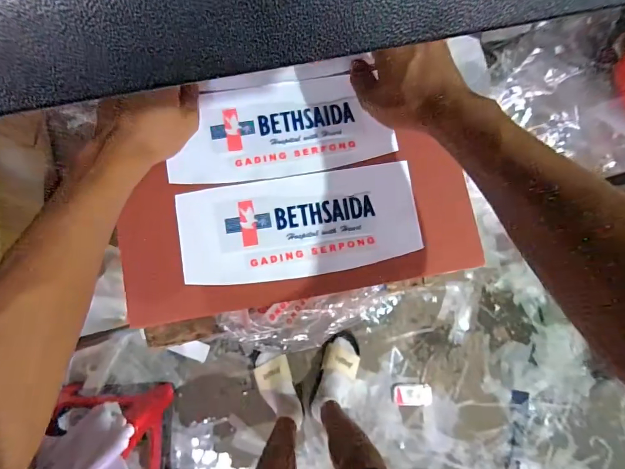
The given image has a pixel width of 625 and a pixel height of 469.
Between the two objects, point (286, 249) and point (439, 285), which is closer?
point (286, 249)

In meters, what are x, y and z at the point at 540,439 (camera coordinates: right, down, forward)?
(0.683, 0.622, 1.216)

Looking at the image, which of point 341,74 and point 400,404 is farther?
point 400,404

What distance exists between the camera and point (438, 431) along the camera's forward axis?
3.884 feet

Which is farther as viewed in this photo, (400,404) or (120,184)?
(400,404)

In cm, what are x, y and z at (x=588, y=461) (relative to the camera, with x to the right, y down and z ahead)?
(81.4, 67.4, 121.1)

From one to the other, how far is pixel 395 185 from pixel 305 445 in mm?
1003

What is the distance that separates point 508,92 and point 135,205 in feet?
4.182

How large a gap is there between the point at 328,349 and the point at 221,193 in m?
0.882

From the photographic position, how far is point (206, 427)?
1.129m

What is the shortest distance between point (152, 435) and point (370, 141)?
0.983 metres

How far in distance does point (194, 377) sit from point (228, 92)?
984 millimetres

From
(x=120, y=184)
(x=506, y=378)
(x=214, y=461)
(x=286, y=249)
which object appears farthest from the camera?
(x=506, y=378)

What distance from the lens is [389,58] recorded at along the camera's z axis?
35.7 cm

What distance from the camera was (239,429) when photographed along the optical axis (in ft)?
3.699

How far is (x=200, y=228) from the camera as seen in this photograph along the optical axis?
1.272ft

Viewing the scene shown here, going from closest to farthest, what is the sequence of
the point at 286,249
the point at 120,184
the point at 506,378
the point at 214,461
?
the point at 120,184, the point at 286,249, the point at 214,461, the point at 506,378

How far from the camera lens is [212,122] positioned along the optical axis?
0.407 meters

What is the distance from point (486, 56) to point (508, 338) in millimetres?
955

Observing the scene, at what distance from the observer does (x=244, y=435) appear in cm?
112.3

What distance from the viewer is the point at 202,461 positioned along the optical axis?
3.662 ft

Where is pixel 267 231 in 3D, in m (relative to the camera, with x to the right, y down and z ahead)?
(-0.049, -0.003, 0.397)

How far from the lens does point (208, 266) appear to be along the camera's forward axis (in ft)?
1.251
